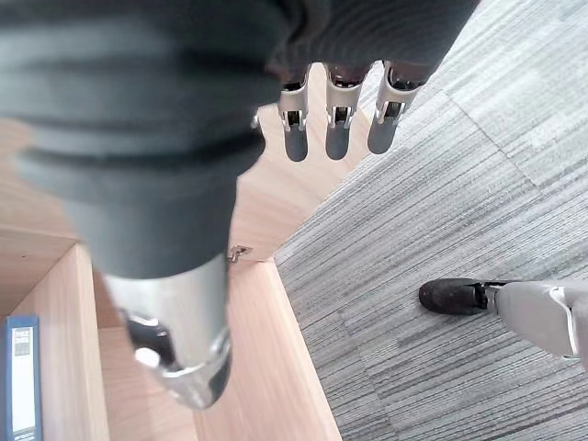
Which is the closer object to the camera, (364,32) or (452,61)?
(364,32)

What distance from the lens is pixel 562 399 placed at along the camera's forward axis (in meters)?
0.531

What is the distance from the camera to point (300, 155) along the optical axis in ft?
0.648

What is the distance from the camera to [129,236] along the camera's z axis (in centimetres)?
6.5

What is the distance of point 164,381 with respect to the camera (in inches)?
3.51

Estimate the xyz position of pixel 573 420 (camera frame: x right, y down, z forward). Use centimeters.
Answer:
(54.2, 34.3, 51.9)

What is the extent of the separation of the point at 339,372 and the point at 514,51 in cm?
87.7

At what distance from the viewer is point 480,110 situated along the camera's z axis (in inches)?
26.86

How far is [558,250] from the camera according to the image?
56.6 cm

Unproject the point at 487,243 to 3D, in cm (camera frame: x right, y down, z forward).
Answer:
(44.4, 2.0, 62.4)

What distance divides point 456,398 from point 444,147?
22.15 inches

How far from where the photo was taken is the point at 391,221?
72.6 cm

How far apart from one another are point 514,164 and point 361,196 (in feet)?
1.079

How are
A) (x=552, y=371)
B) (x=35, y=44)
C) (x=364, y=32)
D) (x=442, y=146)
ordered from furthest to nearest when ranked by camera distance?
(x=442, y=146) > (x=552, y=371) > (x=364, y=32) > (x=35, y=44)

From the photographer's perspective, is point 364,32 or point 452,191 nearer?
point 364,32

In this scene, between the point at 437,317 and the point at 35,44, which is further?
the point at 437,317

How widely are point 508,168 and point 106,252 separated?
0.793 m

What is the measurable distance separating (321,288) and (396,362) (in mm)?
247

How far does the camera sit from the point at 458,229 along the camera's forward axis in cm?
65.3

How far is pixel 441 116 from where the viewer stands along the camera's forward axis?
720 mm

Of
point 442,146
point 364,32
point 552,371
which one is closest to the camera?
point 364,32

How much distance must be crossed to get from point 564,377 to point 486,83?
2.121 feet

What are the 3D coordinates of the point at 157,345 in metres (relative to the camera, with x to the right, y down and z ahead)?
(-0.034, 0.031, 0.082)
